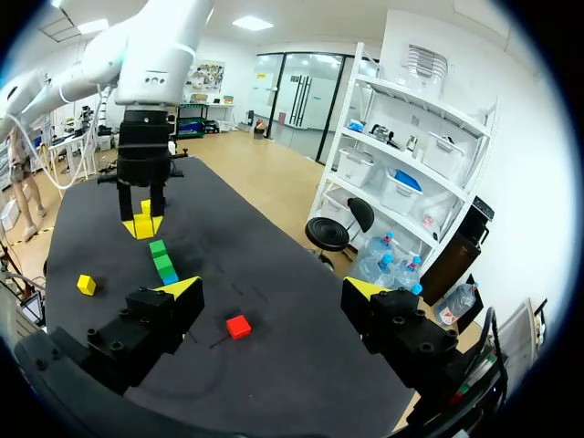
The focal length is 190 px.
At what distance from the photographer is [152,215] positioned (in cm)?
25.5

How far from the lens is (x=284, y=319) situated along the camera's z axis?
1.065 feet

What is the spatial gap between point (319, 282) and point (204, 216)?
355mm

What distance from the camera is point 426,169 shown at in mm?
958

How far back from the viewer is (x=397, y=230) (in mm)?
1424

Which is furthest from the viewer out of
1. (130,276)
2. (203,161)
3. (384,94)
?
(203,161)

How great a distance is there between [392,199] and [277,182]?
1560mm

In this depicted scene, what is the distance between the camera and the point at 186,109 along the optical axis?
3.405 m

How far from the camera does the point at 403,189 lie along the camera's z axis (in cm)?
110.3

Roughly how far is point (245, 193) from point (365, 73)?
8.300 feet

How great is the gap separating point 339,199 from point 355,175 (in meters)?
0.293

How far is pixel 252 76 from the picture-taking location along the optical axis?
3.766 m

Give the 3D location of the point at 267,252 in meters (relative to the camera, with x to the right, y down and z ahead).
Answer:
(-0.029, 0.097, 0.467)

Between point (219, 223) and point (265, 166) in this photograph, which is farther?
point (265, 166)

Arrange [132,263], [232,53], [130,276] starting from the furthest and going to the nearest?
[232,53] > [132,263] > [130,276]

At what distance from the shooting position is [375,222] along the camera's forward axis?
61.39 inches

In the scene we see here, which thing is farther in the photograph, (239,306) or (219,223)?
(219,223)

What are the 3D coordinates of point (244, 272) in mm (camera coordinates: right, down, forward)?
(-77, 129, 399)

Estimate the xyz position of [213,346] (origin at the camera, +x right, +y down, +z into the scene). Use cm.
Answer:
(-10.9, 22.2, 25.0)

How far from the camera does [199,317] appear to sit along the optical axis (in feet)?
0.945

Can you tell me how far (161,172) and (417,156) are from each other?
4.753 ft

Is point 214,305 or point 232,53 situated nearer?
point 214,305

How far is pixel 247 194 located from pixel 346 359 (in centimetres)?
195.2
